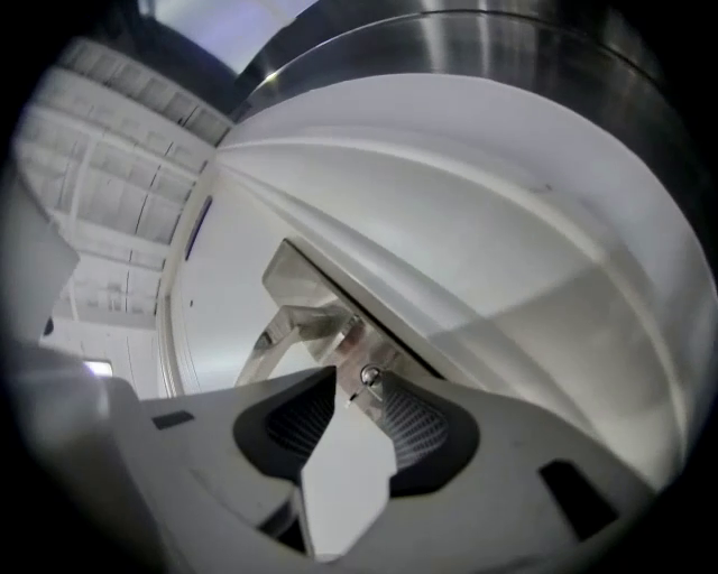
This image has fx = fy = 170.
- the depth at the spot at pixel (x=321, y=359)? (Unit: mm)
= 154
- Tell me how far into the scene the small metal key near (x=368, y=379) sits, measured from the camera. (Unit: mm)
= 131
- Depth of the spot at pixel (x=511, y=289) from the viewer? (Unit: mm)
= 73
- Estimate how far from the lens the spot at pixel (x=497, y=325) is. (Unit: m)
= 0.077
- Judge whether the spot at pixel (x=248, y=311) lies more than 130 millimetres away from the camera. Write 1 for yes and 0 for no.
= 1
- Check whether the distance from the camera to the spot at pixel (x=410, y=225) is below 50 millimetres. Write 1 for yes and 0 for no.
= 0
